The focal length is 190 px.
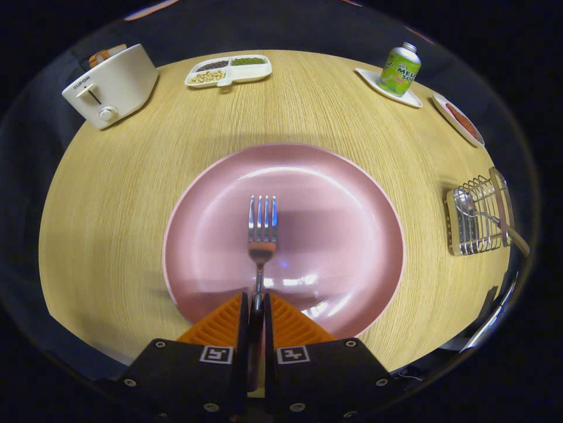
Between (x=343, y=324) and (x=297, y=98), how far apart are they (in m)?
0.330

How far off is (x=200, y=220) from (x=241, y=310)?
100mm

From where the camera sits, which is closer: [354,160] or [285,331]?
[285,331]

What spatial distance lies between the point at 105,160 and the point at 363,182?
1.204ft

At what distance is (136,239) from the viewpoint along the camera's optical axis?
0.556 ft

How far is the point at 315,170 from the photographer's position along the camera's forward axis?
186 mm

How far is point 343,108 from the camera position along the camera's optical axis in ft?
0.802

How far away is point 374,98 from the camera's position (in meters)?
0.263

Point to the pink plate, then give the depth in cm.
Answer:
(346,194), 18.4 cm

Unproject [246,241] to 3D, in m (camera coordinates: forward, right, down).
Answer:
(0.168, -0.032, 0.031)

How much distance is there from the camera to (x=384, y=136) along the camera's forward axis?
0.758 feet

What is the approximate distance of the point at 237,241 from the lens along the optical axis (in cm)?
16.7

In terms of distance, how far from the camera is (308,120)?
0.231 metres

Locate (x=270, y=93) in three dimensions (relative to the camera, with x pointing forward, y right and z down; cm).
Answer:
(24.8, -1.1, -21.4)

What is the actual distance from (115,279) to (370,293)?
0.283 m

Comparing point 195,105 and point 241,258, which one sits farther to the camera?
point 195,105

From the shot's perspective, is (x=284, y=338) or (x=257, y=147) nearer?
(x=284, y=338)

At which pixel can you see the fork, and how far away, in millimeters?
[261,231], 166 millimeters

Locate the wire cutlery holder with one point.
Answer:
[478, 220]

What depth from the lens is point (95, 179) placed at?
0.190 metres
